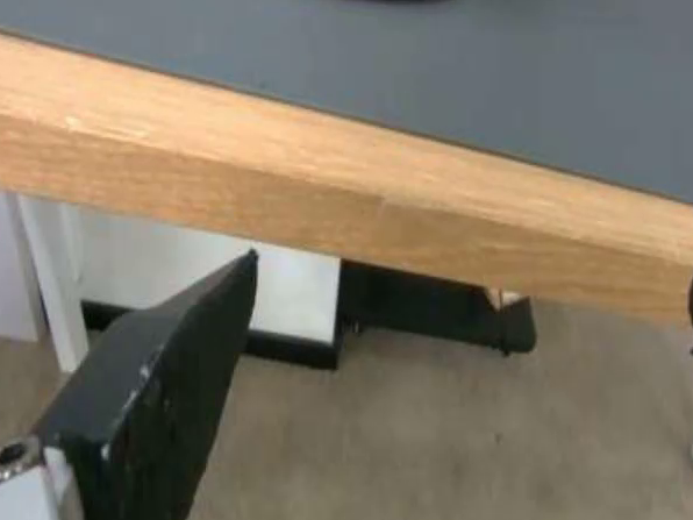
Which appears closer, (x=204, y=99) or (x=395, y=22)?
(x=204, y=99)

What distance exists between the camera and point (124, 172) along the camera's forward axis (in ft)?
0.627

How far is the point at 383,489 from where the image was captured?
0.998 metres

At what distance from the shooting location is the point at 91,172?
19.3cm

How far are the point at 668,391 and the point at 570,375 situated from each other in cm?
24.3

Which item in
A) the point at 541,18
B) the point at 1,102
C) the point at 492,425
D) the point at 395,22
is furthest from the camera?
the point at 492,425

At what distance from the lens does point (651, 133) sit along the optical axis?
241mm

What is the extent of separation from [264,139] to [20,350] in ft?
3.555

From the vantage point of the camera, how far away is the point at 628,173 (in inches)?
8.47

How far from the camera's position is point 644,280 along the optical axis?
192 mm

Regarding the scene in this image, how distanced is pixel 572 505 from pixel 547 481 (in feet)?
0.189

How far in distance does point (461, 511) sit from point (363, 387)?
0.896 feet

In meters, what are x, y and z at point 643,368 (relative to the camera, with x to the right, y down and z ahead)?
(0.709, 0.194, 1.260)

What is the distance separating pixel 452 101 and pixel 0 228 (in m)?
1.005

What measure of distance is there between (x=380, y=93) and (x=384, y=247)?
0.054 m

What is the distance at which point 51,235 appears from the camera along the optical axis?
992mm

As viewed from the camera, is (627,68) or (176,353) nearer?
(176,353)

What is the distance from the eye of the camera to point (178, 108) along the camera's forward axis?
20.0cm

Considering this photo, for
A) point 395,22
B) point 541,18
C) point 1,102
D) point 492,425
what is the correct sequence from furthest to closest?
1. point 492,425
2. point 541,18
3. point 395,22
4. point 1,102

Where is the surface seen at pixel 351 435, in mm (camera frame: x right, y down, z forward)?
(12, 249, 1064)

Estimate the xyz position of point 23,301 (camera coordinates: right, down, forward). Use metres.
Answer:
(-0.571, 0.058, 1.091)

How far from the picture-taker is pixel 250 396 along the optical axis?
3.627ft

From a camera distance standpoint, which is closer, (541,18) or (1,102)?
(1,102)
